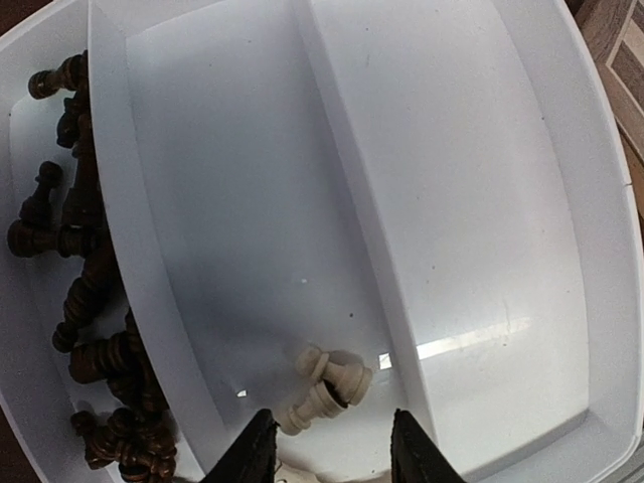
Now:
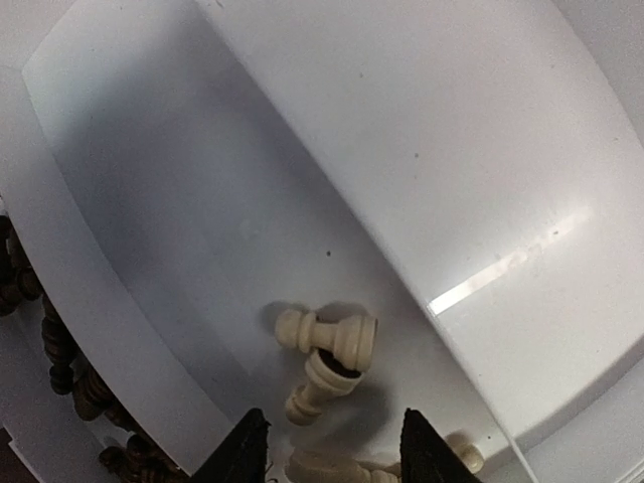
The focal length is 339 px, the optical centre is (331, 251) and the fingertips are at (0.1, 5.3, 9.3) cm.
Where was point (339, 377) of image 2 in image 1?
[336, 405]
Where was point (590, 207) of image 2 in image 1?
[531, 319]
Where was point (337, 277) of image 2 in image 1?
[351, 333]
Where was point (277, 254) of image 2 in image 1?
[314, 304]
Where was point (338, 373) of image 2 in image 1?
[336, 402]
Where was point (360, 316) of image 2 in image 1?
[361, 365]
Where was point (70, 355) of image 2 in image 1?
[86, 322]
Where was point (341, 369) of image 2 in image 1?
[338, 399]
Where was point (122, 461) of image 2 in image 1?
[95, 427]
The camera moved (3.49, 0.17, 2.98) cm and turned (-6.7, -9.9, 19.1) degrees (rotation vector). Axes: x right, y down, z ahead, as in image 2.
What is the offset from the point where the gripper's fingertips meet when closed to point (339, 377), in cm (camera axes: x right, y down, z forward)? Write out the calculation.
In image 1: (336, 405)
Lens distortion: small
Corrected for the turn = (336, 405) rotated by (6.7, 9.9, -19.1) degrees = (436, 344)
Shift in x = 436 - 339 = 97 px
Pixels from centre = 436 - 331 = 105 px
Depth = (focal length · move right - pixels from centre · move ahead) / shift = (339 · 3.49 - 105 · 2.98) / 97 = (1183.11 - 312.9) / 97 = 870.21 / 97 = 9.0 cm
Right of the camera ≈ 0.2 cm
Down from the camera ≈ 3.5 cm
From the fingertips = (right, down, depth) - fingertips = (0.2, 3.5, 9.0) - (0.1, 5.3, 9.3) = (0.1, -1.8, -0.3) cm
Is that point where the fingertips would close? maybe
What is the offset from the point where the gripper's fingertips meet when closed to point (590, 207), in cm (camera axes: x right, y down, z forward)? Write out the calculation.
In image 1: (531, 319)
Lens distortion: too large to triangulate
Depth ≈ 8.7 cm
Right of the camera ≈ 8.4 cm
Down from the camera ≈ -1.4 cm
From the fingertips = (right, down, depth) - fingertips = (8.4, -1.4, 8.7) - (0.1, 5.3, 9.3) = (8.3, -6.7, -0.6) cm
Is that point where the fingertips would close? no
